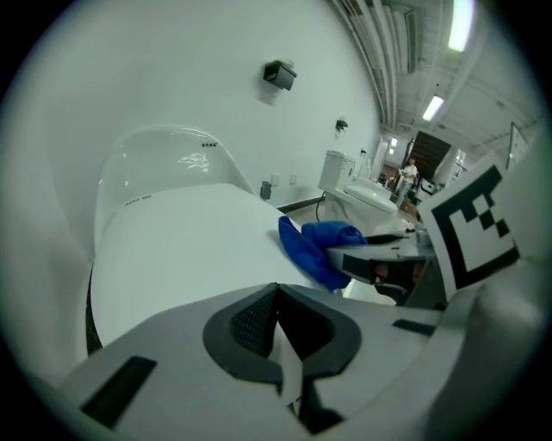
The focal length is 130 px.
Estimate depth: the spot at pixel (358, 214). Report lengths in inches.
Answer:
38.6
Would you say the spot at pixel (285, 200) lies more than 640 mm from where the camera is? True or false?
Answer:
true
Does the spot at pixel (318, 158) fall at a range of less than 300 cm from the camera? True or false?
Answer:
true
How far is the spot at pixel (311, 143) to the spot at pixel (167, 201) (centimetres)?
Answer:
127.5
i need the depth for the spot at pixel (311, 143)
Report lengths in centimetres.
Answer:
112.5
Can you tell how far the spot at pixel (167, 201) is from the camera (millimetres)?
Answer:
230
